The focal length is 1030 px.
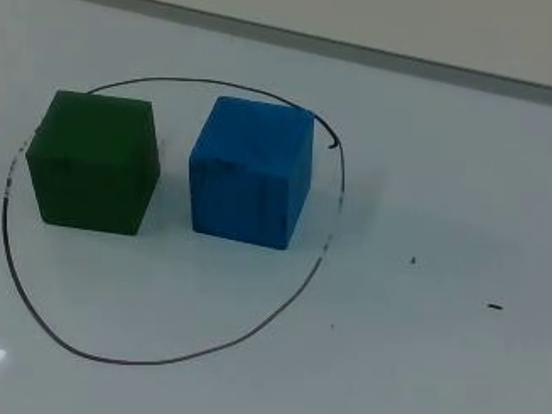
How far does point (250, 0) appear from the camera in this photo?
66.8cm

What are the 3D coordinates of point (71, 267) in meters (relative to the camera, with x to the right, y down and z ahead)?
(-0.101, 0.030, 0.505)

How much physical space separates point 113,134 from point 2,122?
0.387 feet

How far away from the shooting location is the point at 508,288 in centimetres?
49.5

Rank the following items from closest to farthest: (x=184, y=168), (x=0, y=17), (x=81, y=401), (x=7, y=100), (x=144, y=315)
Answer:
1. (x=81, y=401)
2. (x=144, y=315)
3. (x=184, y=168)
4. (x=7, y=100)
5. (x=0, y=17)

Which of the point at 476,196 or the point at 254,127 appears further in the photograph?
the point at 476,196

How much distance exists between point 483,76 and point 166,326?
250 mm

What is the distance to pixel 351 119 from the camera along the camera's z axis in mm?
584

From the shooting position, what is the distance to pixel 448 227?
0.52 m

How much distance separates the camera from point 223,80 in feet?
2.00

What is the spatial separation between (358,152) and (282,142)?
0.275 ft

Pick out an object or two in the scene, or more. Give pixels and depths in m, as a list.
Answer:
- blue cube (255, 169): 0.478 m

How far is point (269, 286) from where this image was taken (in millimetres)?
495

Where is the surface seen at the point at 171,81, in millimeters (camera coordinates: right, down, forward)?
(-62, -74, 609)

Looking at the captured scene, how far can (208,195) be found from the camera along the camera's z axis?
49.7 cm

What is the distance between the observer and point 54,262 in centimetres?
50.8

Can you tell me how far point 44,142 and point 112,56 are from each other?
0.485 feet

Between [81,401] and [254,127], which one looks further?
[254,127]
